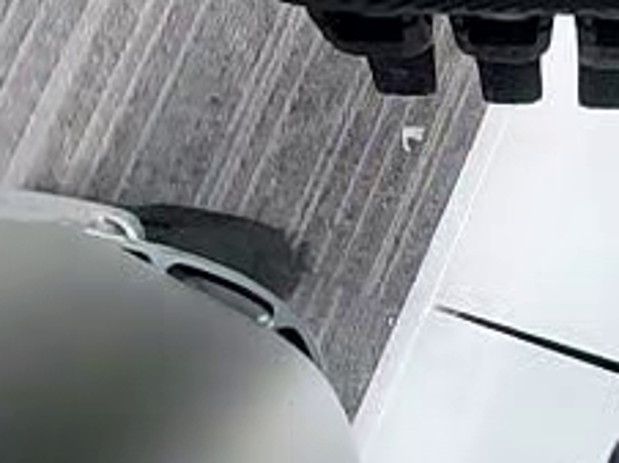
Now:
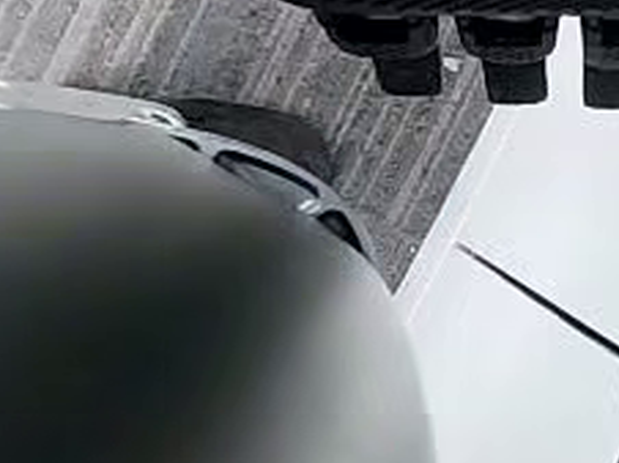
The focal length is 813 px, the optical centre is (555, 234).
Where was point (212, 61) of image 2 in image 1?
[174, 150]
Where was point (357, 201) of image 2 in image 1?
[329, 278]
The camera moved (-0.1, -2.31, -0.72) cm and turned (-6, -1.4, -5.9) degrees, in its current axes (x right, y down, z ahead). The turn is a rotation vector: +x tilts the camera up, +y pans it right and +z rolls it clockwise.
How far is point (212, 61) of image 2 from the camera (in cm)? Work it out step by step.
Same point in image 1: (174, 150)
Lens distortion: small
Corrected for the turn = (174, 150) rotated by (6, 1.4, 5.9) degrees = (206, 26)
Shift in y = 26 - 61 = -35 px
Pixels from centre = 26 - 234 = -208 px
Depth = (focal length × move down - pixels from centre × move ahead) / shift = (813 × (-2.31) - (-208) × (-0.72)) / (-35) = (-1878.03 - 149.76) / (-35) = -2027.79 / (-35) = 57.9 cm
